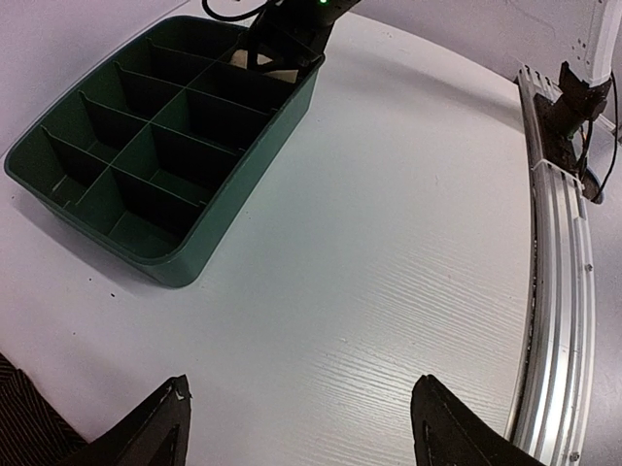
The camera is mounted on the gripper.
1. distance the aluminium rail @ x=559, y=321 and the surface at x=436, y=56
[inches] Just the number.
19.8
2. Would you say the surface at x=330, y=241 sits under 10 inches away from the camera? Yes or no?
No.
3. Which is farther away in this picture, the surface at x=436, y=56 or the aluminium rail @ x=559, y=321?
surface at x=436, y=56
